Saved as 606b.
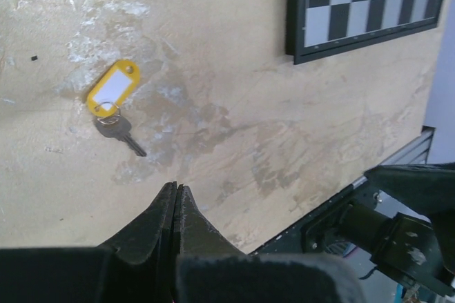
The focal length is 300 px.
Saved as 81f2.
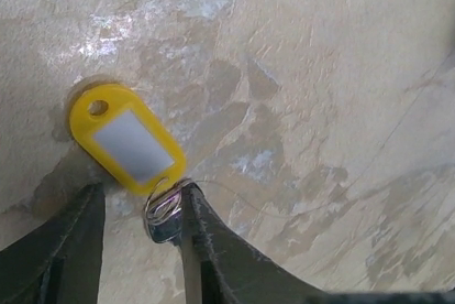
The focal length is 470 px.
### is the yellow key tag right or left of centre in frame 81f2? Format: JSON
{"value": "left"}

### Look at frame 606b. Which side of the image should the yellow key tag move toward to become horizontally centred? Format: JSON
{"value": "right"}

